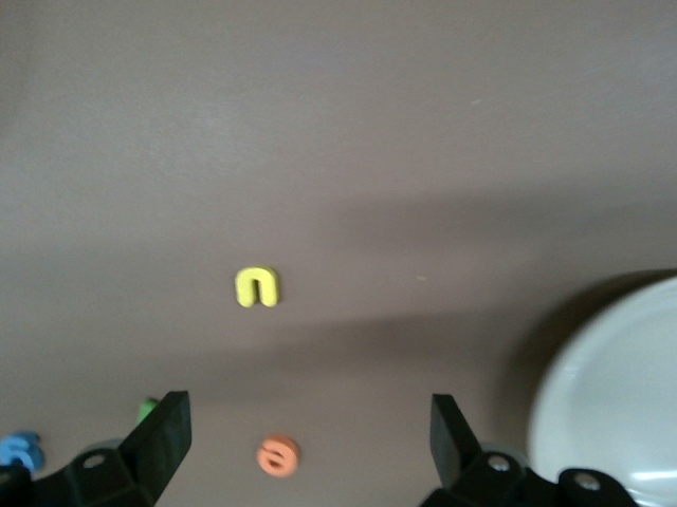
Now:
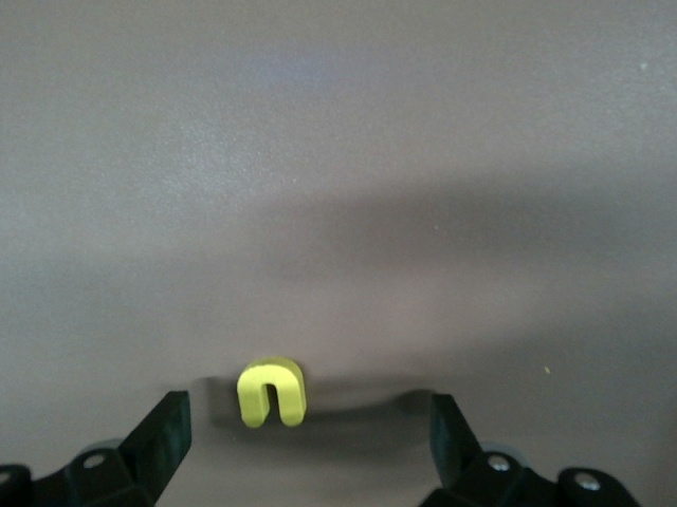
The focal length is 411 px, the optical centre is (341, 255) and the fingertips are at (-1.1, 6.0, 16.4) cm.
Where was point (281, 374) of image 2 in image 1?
[263, 274]
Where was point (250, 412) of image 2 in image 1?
[242, 296]
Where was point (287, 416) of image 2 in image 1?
[266, 300]
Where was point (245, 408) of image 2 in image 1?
[240, 293]
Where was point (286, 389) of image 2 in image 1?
[266, 283]
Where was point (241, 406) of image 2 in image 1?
[237, 292]
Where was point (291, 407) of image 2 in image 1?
[269, 294]
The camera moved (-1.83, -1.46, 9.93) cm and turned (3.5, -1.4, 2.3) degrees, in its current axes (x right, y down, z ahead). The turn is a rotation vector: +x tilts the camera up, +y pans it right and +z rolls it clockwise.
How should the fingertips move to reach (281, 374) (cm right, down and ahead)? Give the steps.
Same point in image 1: (263, 274)
Lens distortion: small
Corrected for the turn = (263, 274) rotated by (-3.5, 1.4, -2.3) degrees = (274, 302)
Parallax in y = 302 − 374 = -72 px
Pixels from centre = 302 − 255 = 47 px
Depth = (focal length × move down − pixels from centre × move ahead) ÷ parallax = (411 × (-1.46) − 47 × 9.93) ÷ (-72) = (-600.06 − 466.71) ÷ (-72) = -1066.77 ÷ (-72) = 14.8 cm
Right of the camera = (x − centre x) × depth ÷ focal length = (281 − 341) × 14.8 ÷ 411 = -2.2 cm
Down from the camera = (y − centre y) × depth ÷ focal length = (374 − 255) × 14.8 ÷ 411 = 4.3 cm
From the fingertips = (right, down, depth) − fingertips = (-2.2, 4.3, 14.8) − (-1.1, 6.0, 16.4) = (-1.1, -1.7, -1.6) cm
Would the fingertips close on that exact spot? no
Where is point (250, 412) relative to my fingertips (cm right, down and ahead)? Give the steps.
Same point in image 1: (242, 296)
Lens distortion: small
Corrected for the turn = (242, 296) rotated by (-3.5, 1.4, -2.3) degrees = (254, 325)
Parallax in y = 325 − 412 = -87 px
Pixels from centre = 325 − 255 = 70 px
Depth = (focal length × move down − pixels from centre × move ahead) ÷ parallax = (411 × (-1.46) − 70 × 9.93) ÷ (-87) = (-600.06 − 695.1) ÷ (-87) = -1295.16 ÷ (-87) = 14.9 cm
Right of the camera = (x − centre x) × depth ÷ focal length = (250 − 341) × 14.9 ÷ 411 = -3.3 cm
Down from the camera = (y − centre y) × depth ÷ focal length = (412 − 255) × 14.9 ÷ 411 = 5.7 cm
From the fingertips = (right, down, depth) − fingertips = (-3.3, 5.7, 14.9) − (-1.1, 6.0, 16.4) = (-2.2, -0.3, -1.5) cm
Would the fingertips close on that exact spot? maybe
